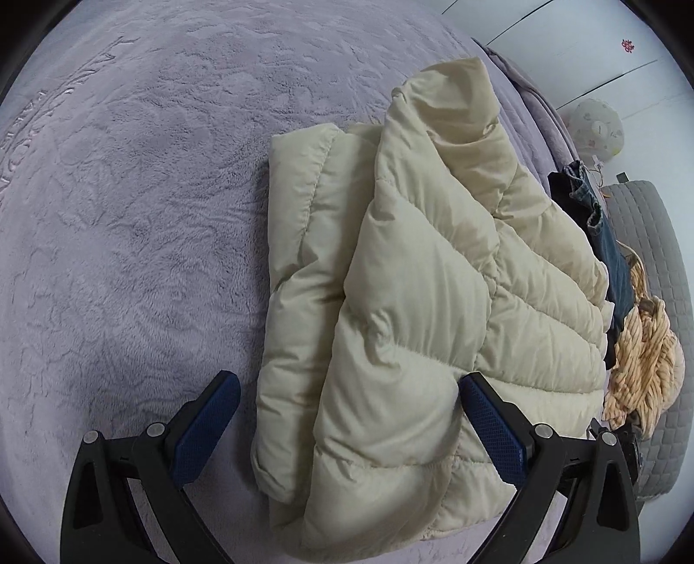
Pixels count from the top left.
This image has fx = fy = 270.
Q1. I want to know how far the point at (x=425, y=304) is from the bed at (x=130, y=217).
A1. ~13.4 centimetres

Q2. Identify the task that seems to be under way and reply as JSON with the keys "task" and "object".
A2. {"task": "folding or handling clothing", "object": "cream padded garment"}

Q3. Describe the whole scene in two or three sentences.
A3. A cream quilted garment lies folded on a soft, pale purple textured surface, with the two black and blue fingers of a gripper at the bottom of the view. Dark blue denim and a peach-coloured bundle of fabric lie off to the right, beside a grey quilted panel. White panels are visible in the upper right corner.

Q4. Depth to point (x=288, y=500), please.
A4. ~8.0 centimetres

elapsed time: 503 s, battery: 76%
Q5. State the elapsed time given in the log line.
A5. The elapsed time is 503 s.

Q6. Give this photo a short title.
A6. Gripper at a puffy garment

